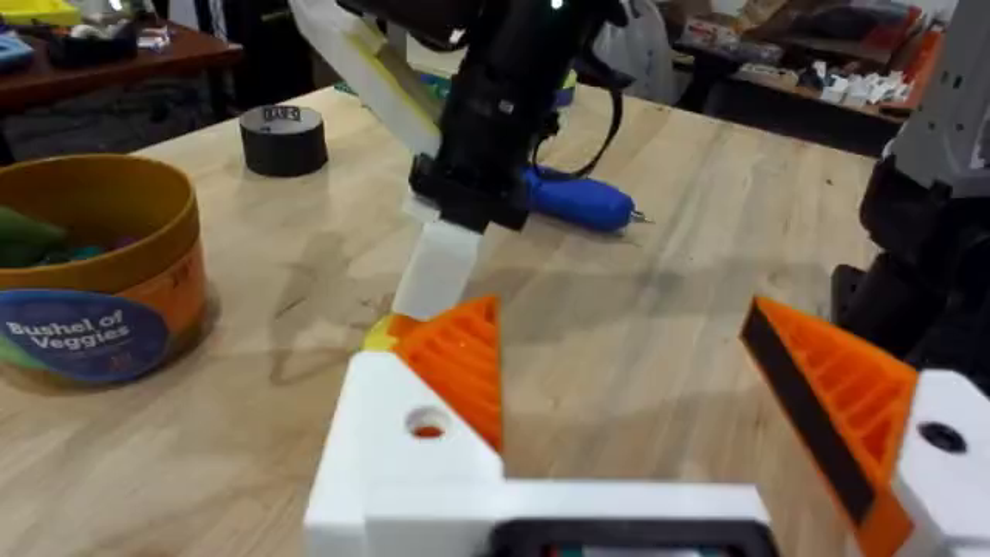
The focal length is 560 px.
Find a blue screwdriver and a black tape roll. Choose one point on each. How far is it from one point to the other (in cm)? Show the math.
Blue screwdriver: pixel (573, 197), depth ~ 55.9 cm
Black tape roll: pixel (285, 140), depth ~ 57.5 cm
Difference across the image ~ 29.8 cm
Depth difference = 57.5 - 55.9 = 1.6 cm
Straight-line distance = sqrt(difference across the image**2 + depth difference**2) = sqrt(29.8**2 + 1.6**2) = 29.8 cm
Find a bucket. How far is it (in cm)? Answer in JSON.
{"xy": [107, 310], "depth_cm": 31.3}
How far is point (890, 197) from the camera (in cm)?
37.6
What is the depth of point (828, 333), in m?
0.18
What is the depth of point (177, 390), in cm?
35.6
